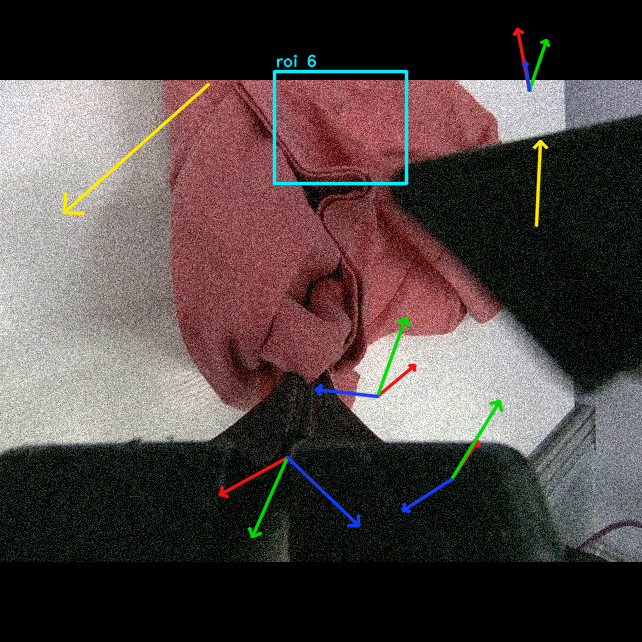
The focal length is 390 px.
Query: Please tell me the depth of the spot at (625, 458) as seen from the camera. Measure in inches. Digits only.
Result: 24.9
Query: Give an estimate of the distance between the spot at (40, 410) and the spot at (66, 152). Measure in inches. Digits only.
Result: 5.0
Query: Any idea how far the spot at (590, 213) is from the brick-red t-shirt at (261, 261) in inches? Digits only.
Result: 3.9
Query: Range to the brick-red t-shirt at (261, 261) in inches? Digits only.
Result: 5.5
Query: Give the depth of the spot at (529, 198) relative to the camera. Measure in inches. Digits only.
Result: 3.9
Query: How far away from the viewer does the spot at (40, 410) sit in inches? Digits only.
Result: 7.7
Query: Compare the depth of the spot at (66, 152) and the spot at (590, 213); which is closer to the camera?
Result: spot at (590, 213)
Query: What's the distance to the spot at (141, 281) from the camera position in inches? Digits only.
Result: 8.5
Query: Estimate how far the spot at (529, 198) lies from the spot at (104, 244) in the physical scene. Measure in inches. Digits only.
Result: 7.7
